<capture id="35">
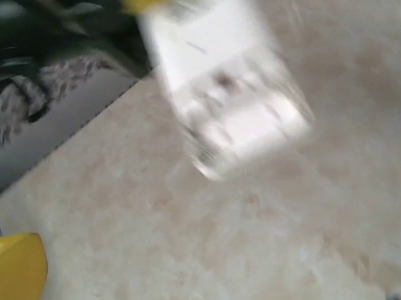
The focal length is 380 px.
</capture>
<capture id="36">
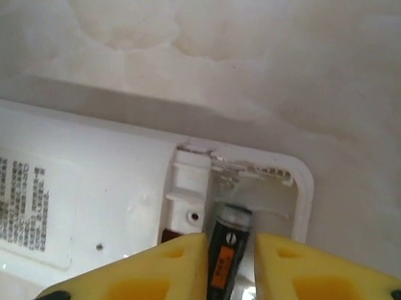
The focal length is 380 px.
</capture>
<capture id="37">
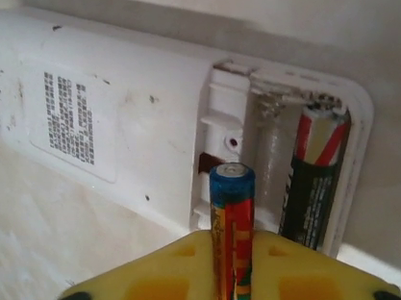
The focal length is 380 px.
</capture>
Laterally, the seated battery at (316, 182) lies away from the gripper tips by 2 cm right.
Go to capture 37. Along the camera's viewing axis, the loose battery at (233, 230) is 8 cm out.
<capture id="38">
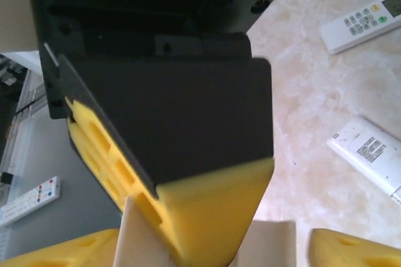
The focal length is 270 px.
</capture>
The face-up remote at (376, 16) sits 42 cm from the gripper's fingertips.
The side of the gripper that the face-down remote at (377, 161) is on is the right.
